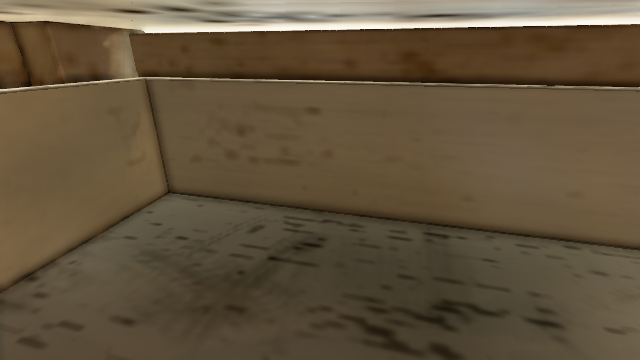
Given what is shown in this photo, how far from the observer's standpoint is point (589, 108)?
0.138m

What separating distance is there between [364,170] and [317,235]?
0.153 ft

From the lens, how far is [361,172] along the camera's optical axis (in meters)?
0.177

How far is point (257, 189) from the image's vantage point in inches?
7.86

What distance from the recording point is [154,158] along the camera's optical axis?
0.203m

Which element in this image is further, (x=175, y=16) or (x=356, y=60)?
(x=356, y=60)

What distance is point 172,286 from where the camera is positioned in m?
0.130

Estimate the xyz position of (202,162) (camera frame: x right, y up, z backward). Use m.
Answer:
(-0.079, 0.012, -0.202)

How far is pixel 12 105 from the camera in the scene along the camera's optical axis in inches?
4.93

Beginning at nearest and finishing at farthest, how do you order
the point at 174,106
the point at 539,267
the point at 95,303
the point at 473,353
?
the point at 473,353, the point at 95,303, the point at 539,267, the point at 174,106

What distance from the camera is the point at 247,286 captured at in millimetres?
130

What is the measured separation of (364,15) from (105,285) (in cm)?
16.5

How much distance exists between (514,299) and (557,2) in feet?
0.365

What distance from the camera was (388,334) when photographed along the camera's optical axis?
0.354 ft

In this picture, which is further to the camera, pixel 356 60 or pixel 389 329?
pixel 356 60

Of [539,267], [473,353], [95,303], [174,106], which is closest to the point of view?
[473,353]

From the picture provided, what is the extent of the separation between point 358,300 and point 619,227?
0.143 metres

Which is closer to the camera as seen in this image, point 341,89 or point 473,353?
point 473,353

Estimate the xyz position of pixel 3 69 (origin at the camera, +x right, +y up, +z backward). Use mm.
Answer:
(-168, 59, -159)

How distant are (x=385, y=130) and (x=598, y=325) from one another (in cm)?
11.8

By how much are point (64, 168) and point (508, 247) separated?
227 mm

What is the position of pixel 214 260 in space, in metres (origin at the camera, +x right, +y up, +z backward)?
(-0.051, -0.039, -0.147)

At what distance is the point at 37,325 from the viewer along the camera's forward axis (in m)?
0.111
